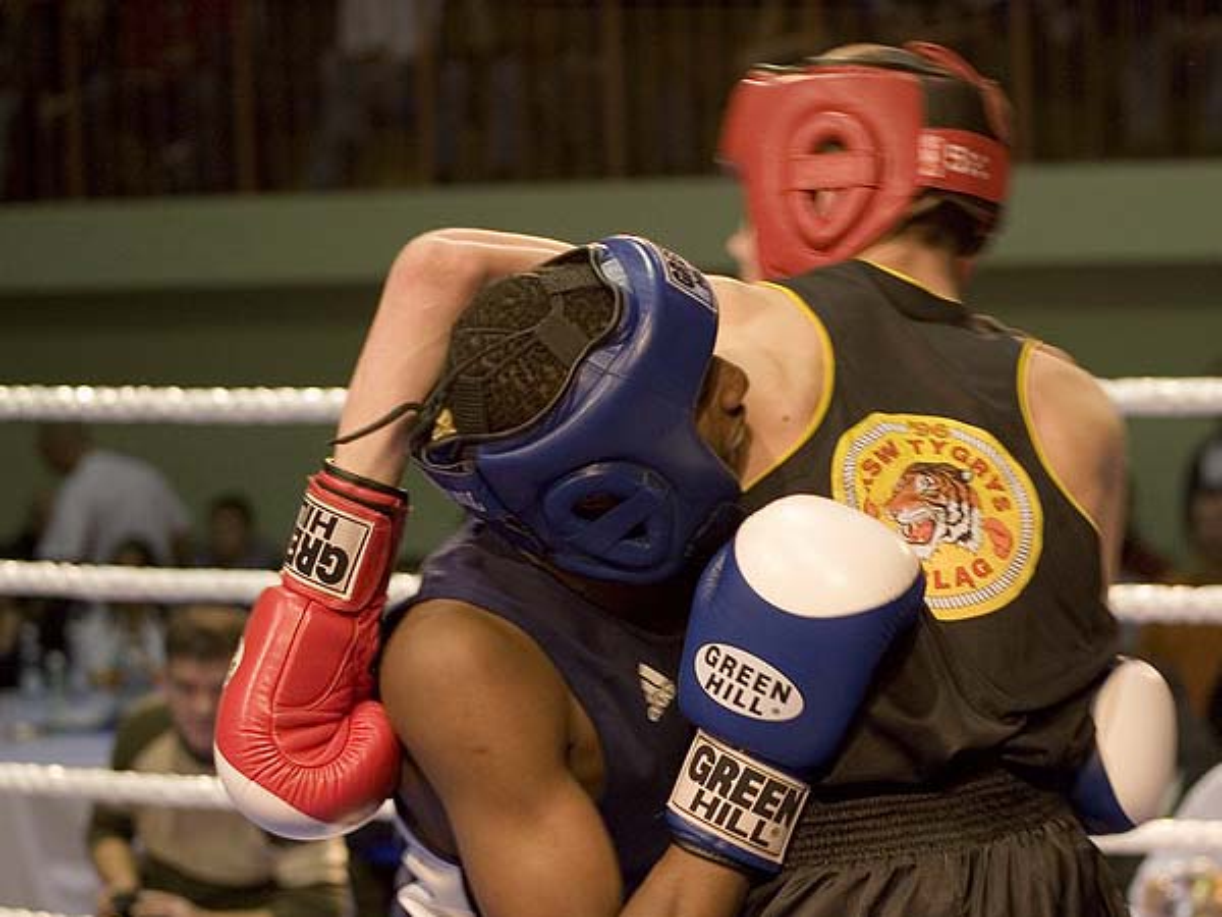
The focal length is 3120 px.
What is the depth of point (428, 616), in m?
2.359
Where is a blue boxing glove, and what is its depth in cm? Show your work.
Position in the image: (781, 667)
Edge pixels: (711, 858), (846, 508)
Span in the image = √((846 − 711)² + (858 − 508)²) = 375 px
Physical span ≈ 27.3 cm
Distance = focal length × physical span ÷ span in the image = 3120 × 27.3 ÷ 375 = 227.1 cm
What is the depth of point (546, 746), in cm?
229.5
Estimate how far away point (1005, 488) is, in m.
2.402
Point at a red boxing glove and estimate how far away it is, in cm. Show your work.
Position in the image: (314, 671)
Edge pixels: (286, 834), (351, 475)
Span in the image = √((351 − 286)² + (834 − 475)²) = 365 px
Physical span ≈ 28.3 cm
Distance = focal length × physical span ÷ span in the image = 3120 × 28.3 ÷ 365 = 241.9 cm
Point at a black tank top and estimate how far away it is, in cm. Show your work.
Position in the image: (962, 526)
Edge pixels: (880, 270), (1015, 767)
Span in the image = √((1015 − 880)² + (767 − 270)²) = 515 px
Physical span ≈ 39.5 cm
Distance = focal length × physical span ÷ span in the image = 3120 × 39.5 ÷ 515 = 239.3 cm
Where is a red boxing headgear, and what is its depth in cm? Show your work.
Position in the image: (862, 149)
Edge pixels: (740, 178), (1009, 113)
Span in the image = √((1009 − 740)² + (178 − 113)²) = 277 px
Physical span ≈ 22.5 cm
Distance = focal length × physical span ÷ span in the image = 3120 × 22.5 ÷ 277 = 253.4 cm
